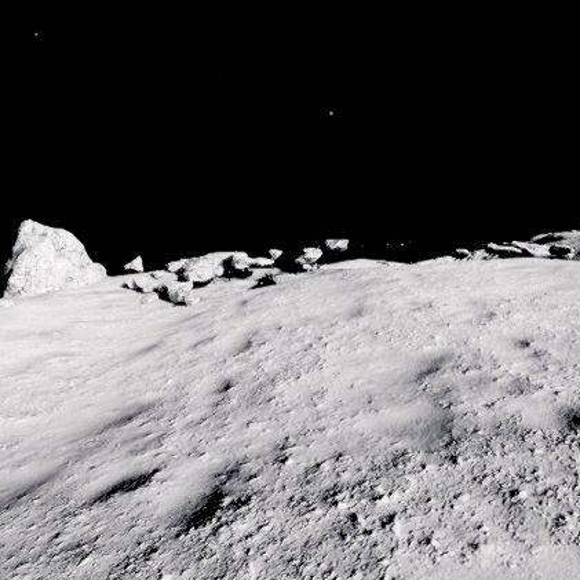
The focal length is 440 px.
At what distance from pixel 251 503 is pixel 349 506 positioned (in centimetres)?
77

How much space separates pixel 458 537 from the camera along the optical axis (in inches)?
115

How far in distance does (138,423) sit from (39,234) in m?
10.9

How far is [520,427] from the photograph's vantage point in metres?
4.16

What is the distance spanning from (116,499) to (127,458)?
34.4 inches

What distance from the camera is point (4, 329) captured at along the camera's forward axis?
384 inches

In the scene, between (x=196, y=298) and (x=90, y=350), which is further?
(x=196, y=298)

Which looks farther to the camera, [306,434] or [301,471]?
[306,434]

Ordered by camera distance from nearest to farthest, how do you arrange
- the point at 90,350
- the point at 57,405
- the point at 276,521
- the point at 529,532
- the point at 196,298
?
the point at 529,532
the point at 276,521
the point at 57,405
the point at 90,350
the point at 196,298

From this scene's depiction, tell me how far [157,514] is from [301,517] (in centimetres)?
120

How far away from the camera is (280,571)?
2858 millimetres

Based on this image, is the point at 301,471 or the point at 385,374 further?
the point at 385,374

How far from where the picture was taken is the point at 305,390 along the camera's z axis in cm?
600

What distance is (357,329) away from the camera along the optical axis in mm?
7675

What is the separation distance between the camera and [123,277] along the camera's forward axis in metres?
14.9

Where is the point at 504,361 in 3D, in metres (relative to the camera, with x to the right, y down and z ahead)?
(2.66, 0.87, 5.94)

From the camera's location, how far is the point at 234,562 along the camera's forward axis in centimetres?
299

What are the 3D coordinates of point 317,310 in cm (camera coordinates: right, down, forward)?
(51, 38, 898)

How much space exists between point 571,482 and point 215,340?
603cm

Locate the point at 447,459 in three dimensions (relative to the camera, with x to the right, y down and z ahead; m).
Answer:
(1.23, 1.33, 3.83)

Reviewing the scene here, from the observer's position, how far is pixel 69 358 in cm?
853

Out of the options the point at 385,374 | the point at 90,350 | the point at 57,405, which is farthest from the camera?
the point at 90,350

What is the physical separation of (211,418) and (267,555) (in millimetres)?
2797
